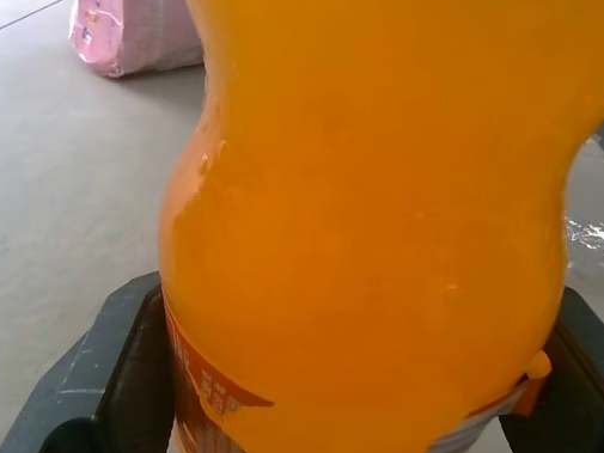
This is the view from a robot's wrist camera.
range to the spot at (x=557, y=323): 3 inches.
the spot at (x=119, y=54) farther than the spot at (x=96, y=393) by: 7 inches.
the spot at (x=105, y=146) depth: 8 inches.
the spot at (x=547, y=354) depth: 3 inches.
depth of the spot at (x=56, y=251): 6 inches.
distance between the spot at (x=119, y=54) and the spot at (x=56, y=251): 5 inches.
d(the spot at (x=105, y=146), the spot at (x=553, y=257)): 7 inches.
